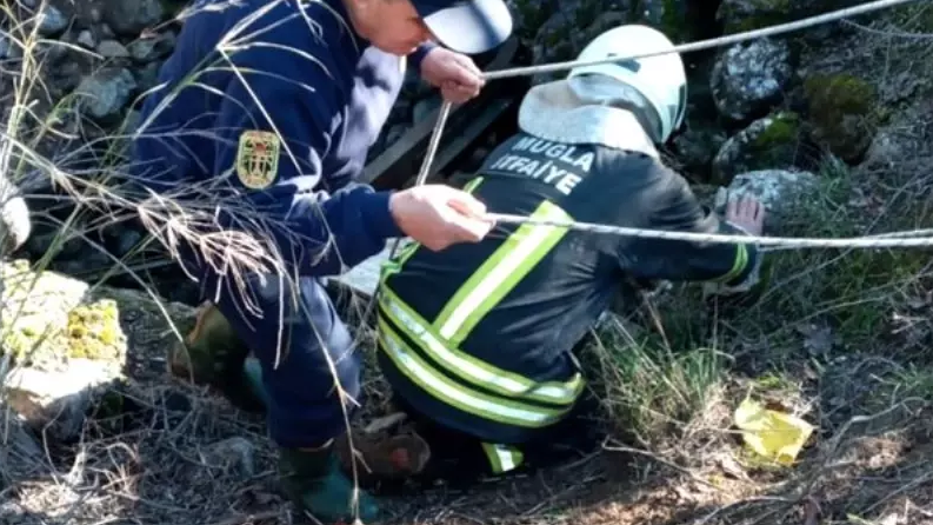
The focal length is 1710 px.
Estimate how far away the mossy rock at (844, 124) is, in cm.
450.4
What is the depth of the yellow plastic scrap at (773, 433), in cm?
345.9
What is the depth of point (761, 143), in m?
4.617
